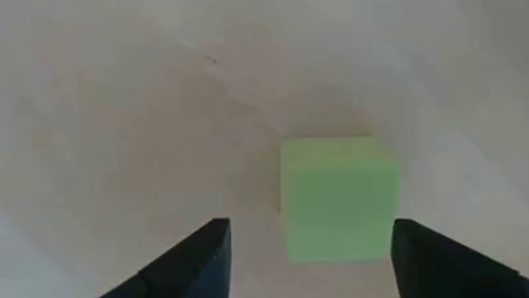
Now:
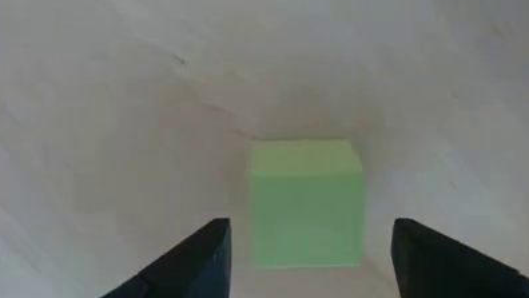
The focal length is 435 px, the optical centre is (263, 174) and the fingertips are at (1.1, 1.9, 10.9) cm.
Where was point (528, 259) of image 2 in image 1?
out of view
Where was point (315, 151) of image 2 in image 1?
[344, 147]
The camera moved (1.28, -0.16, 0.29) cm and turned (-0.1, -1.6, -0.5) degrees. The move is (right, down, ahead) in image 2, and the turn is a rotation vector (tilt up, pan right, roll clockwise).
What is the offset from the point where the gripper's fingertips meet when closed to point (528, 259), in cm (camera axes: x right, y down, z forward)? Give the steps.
Match in image 1: out of view, so can't triangulate
Depth ≈ 15.4 cm
Right of the camera = (x - centre x) × depth / focal length = (528 - 263) × 15.4 / 435 = 9.4 cm
Down from the camera = (y - centre y) × depth / focal length = (259 - 174) × 15.4 / 435 = 3.0 cm
From the fingertips = (right, down, depth) - fingertips = (9.4, 3.0, 15.4) - (1.1, 1.9, 10.9) = (8.3, 1.1, 4.5) cm
Between the fingers? no
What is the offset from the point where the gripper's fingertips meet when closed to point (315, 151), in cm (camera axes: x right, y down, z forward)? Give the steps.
Match in image 1: (344, 147)
Lens distortion: small
With the camera's turn undone = (344, 147) rotated by (0.1, 1.6, 0.5) degrees = (357, 147)
Disparity in x = 357 - 315 = 42 px
Pixels from centre = 357 - 263 = 94 px
Depth = (focal length × move right - pixels from centre × move ahead) / disparity = (435 × 1.28 - 94 × 0.29) / 42 = (556.8 - 27.26) / 42 = 529.54 / 42 = 12.6 cm
Right of the camera = (x - centre x) × depth / focal length = (315 - 263) × 12.6 / 435 = 1.5 cm
Down from the camera = (y - centre y) × depth / focal length = (151 - 174) × 12.6 / 435 = -0.7 cm
From the fingertips = (right, down, depth) - fingertips = (1.5, -0.7, 12.6) - (1.1, 1.9, 10.9) = (0.4, -2.6, 1.7) cm
Between the fingers? no
